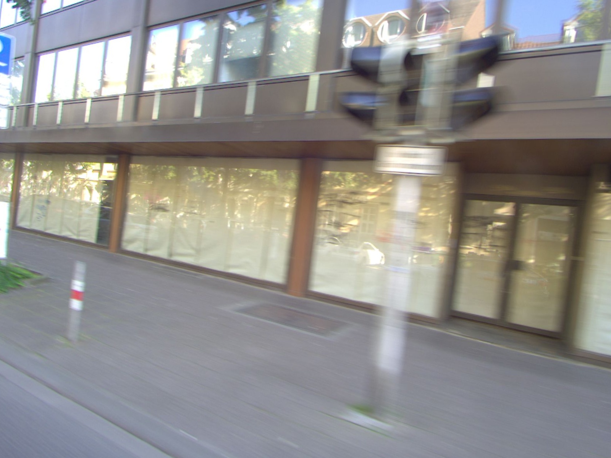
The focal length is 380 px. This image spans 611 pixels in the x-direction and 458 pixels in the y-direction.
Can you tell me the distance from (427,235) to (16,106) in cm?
1262

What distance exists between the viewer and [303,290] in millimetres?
7647

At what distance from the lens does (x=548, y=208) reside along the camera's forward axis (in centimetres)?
671

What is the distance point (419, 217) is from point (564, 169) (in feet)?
7.83

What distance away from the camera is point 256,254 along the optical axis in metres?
8.26

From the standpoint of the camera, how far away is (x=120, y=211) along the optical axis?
34.3ft

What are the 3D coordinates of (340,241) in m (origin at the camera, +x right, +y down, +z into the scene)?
(0.66, 0.23, 7.38)

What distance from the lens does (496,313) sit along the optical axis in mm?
6970

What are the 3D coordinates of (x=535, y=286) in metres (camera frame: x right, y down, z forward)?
(3.98, 0.96, 6.72)

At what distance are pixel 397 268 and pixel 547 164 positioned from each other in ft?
9.63

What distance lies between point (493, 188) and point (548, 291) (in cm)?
193

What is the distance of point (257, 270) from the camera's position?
27.0 ft

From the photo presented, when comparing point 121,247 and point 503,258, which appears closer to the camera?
point 503,258

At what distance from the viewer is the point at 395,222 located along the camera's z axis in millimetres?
6921

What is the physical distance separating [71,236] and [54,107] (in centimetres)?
439

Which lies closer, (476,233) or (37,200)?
(476,233)

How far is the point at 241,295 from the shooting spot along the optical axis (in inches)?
278

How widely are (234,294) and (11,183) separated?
11.8 m

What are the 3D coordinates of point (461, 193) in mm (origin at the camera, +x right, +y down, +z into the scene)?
(2874, -629, 7170)

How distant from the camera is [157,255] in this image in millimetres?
9706

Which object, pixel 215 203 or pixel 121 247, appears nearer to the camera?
pixel 215 203

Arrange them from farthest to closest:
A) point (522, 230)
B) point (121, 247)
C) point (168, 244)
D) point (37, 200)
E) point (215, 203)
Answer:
point (37, 200) → point (121, 247) → point (168, 244) → point (215, 203) → point (522, 230)

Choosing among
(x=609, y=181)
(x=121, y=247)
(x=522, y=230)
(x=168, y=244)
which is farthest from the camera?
(x=121, y=247)
